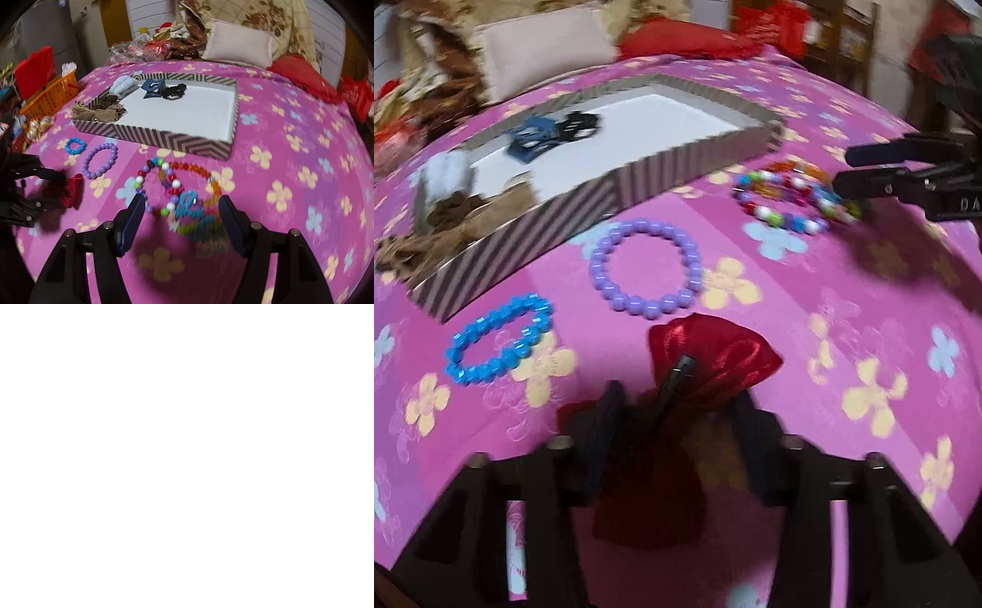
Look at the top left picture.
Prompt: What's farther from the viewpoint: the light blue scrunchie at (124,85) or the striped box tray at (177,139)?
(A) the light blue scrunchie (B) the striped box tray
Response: A

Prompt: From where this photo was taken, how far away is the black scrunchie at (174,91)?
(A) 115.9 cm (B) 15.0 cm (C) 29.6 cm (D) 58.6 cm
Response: C

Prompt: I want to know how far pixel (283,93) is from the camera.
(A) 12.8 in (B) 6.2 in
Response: A

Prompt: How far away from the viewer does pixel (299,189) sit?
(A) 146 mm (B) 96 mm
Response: A

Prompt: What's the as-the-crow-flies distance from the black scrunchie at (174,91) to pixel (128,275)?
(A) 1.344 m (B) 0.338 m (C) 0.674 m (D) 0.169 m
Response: B

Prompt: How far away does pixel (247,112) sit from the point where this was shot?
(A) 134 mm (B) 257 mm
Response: B

